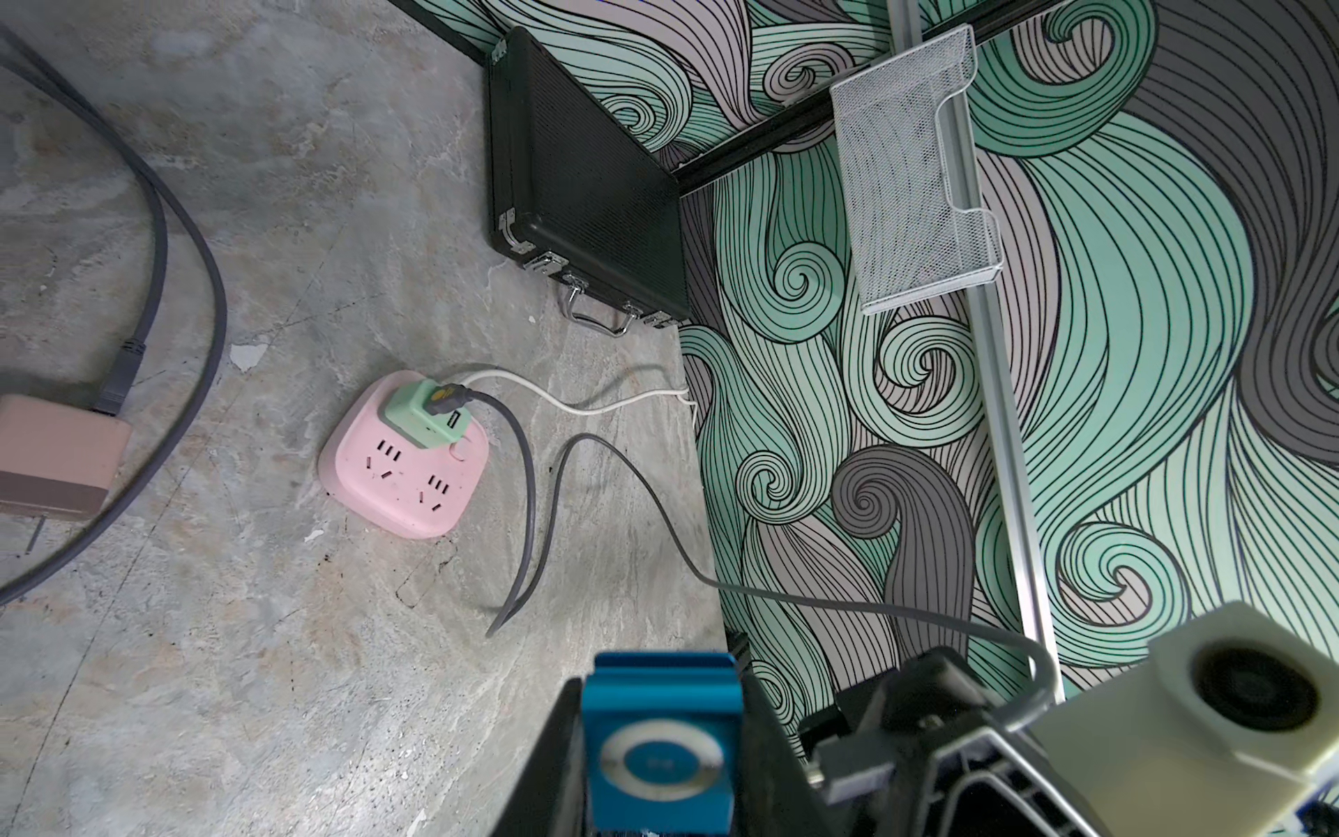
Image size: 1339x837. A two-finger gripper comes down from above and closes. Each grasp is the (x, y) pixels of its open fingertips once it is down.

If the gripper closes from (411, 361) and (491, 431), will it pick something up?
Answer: Yes

